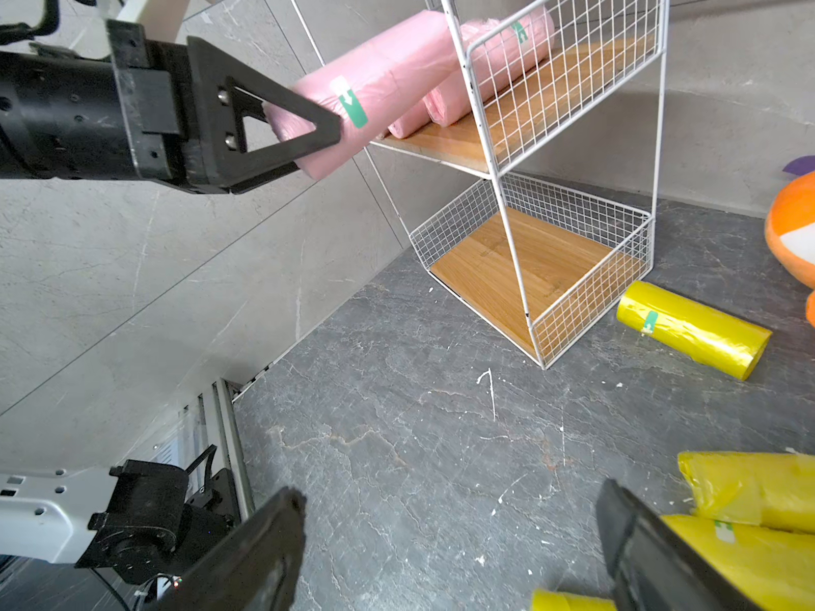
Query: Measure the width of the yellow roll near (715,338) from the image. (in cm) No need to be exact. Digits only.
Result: 5
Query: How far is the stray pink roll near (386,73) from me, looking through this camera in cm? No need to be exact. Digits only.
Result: 22
